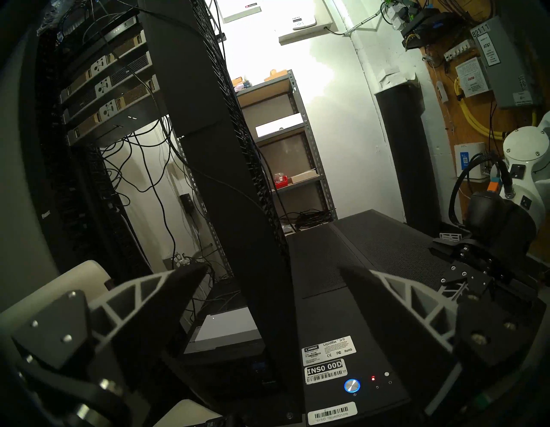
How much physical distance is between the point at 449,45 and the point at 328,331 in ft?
4.78

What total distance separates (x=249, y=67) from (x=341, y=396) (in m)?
2.01

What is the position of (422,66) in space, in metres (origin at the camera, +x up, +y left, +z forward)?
(0.972, -0.995, 1.167)

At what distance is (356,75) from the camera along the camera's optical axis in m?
1.60

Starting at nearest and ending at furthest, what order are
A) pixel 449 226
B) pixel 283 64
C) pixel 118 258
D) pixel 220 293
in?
pixel 118 258
pixel 220 293
pixel 449 226
pixel 283 64

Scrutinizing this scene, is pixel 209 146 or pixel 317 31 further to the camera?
pixel 317 31

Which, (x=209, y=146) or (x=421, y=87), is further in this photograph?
(x=421, y=87)

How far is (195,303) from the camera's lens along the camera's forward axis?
1321 mm

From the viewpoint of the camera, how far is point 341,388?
20.1 centimetres

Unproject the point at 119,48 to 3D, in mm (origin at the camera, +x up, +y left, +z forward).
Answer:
(543, 512, 546)

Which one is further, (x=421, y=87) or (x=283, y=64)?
(x=283, y=64)

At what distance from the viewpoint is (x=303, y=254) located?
0.57 m

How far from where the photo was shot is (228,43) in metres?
1.58

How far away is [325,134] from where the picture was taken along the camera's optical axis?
170.7cm

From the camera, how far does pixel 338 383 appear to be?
208 mm

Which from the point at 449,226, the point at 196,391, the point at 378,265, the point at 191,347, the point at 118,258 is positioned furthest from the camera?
the point at 449,226

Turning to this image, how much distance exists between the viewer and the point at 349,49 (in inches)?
61.27

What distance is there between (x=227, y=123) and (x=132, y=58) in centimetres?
46.8

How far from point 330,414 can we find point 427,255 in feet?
1.09

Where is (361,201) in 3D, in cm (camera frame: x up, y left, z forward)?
(9.4, -77.6, 180.1)

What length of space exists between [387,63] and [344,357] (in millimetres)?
2039

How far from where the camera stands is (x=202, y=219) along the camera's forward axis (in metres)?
1.89

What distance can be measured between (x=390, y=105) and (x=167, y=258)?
1889 millimetres
